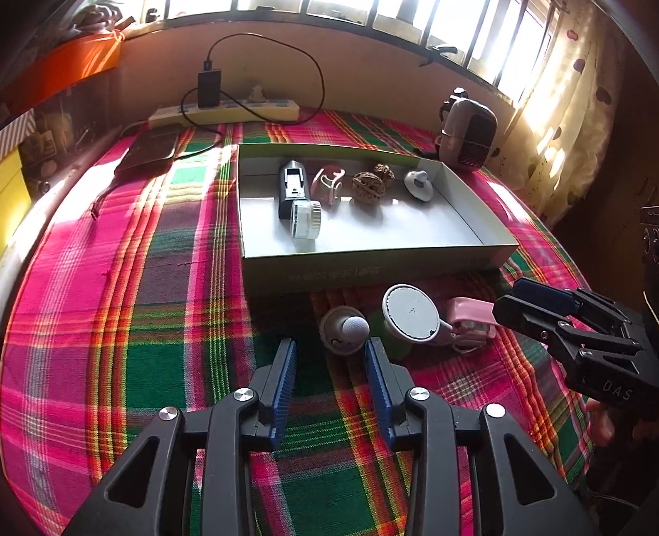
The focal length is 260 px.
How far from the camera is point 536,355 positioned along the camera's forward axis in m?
0.158

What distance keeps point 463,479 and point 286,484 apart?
0.319ft

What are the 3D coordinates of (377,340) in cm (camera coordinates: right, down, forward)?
(2.2, 3.4, 11.5)

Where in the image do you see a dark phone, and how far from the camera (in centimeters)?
(149, 149), 23.2 centimeters

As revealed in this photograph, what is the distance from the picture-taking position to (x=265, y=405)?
0.235ft

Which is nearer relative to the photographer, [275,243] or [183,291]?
[183,291]

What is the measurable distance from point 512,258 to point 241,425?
308 millimetres

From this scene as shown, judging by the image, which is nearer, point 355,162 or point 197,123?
point 355,162

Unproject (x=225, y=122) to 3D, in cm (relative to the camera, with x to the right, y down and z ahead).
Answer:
(-16.7, -23.6, 34.3)

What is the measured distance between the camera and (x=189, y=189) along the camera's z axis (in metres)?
0.205

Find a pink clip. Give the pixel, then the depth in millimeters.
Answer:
(328,184), 226 millimeters

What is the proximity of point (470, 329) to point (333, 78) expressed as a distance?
1.773 ft

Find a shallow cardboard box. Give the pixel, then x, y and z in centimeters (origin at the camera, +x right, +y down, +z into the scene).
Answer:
[371, 259], at (2.4, -0.5, 14.5)

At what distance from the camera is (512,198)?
41.2 cm

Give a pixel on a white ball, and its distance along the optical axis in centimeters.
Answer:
[344, 328], 11.5 centimeters

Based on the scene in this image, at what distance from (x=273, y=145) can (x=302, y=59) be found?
0.357 m

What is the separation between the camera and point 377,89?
475 millimetres

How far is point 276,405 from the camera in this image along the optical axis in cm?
7.3

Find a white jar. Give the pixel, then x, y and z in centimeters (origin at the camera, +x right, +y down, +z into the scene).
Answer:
(305, 220), at (-1.6, -3.1, 16.7)

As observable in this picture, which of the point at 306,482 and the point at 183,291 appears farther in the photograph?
the point at 183,291

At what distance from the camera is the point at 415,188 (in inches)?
10.08

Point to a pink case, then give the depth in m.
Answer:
(471, 316), 0.145 m

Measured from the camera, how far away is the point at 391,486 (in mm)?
89
